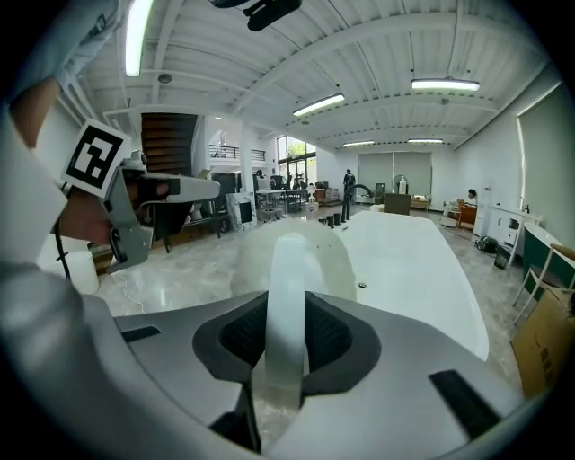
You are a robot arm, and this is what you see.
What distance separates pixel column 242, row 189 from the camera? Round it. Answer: 287cm
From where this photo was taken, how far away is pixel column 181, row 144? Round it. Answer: 268cm
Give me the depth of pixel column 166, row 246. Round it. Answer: 174cm
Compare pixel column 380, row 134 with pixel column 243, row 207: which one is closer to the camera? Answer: pixel column 243, row 207
